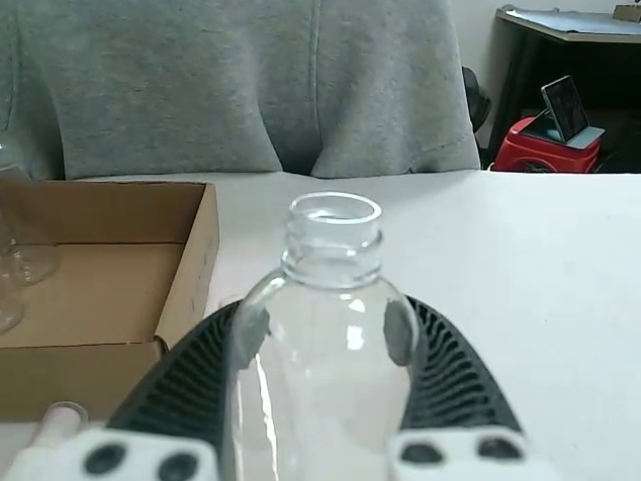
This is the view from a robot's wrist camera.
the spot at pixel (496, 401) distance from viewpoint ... 0.088 metres
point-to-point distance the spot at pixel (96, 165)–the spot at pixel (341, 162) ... 0.272 metres
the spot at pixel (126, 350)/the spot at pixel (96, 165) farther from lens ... the spot at pixel (96, 165)
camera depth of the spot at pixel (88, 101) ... 0.454 metres
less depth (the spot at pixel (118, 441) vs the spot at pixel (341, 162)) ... the spot at pixel (118, 441)
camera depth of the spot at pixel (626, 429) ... 0.261 metres
